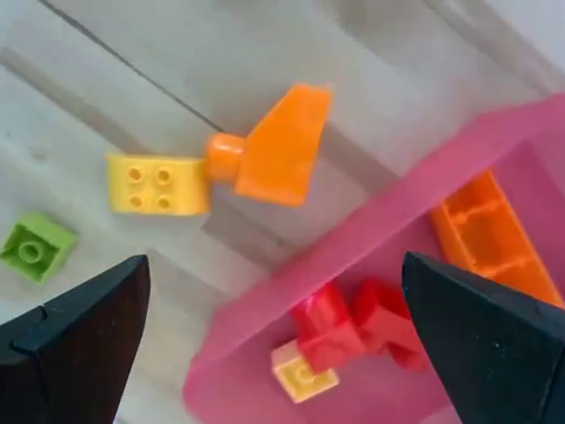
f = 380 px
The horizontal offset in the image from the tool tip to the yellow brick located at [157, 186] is 6 centimetres to the left.
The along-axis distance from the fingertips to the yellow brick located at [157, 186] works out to 11 centimetres.
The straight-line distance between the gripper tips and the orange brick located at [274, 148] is 10 centimetres.
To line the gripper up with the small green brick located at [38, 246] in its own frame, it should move 14 centimetres to the left and 5 centimetres down.
